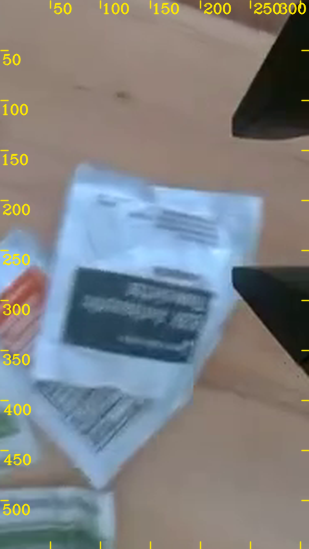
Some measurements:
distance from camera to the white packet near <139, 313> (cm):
14.3
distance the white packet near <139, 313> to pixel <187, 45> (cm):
7.6
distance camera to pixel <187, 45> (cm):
14.7
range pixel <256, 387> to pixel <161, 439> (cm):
2.9
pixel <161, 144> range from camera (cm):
14.6
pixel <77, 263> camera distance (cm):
14.3
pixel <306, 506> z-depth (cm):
14.4
